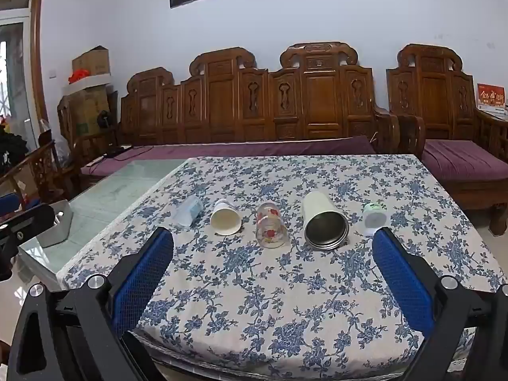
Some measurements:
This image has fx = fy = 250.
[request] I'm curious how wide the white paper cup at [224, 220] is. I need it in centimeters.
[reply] 7.1 cm
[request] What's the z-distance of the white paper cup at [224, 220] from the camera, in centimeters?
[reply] 54.9 cm
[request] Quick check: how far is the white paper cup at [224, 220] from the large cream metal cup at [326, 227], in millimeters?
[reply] 230 mm
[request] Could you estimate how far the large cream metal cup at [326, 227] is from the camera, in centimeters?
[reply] 49.1 cm
